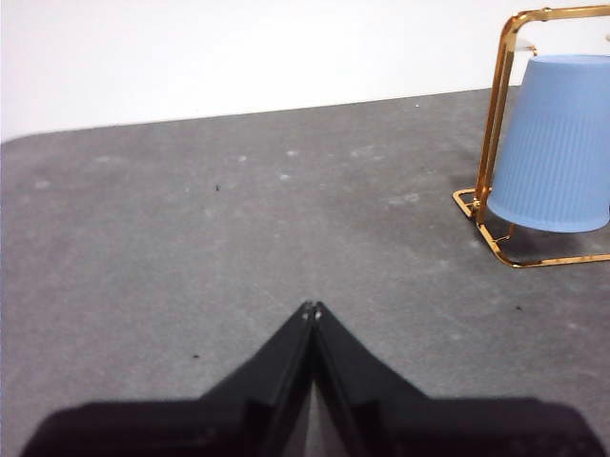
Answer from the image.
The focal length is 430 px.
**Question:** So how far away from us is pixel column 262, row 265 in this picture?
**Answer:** 0.357 m

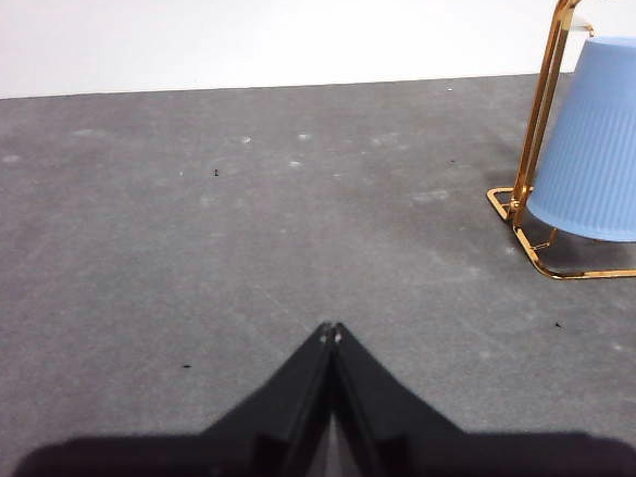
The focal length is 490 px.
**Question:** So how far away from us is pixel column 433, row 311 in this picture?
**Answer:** 0.310 m

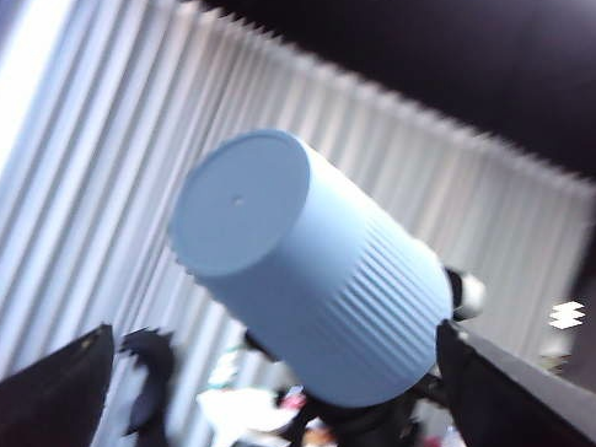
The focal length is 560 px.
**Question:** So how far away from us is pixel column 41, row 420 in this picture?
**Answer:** 0.096 m

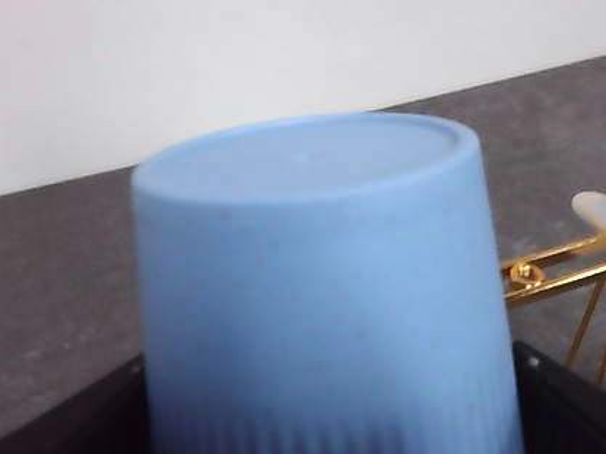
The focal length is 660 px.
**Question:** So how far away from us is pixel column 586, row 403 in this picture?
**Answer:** 0.100 m

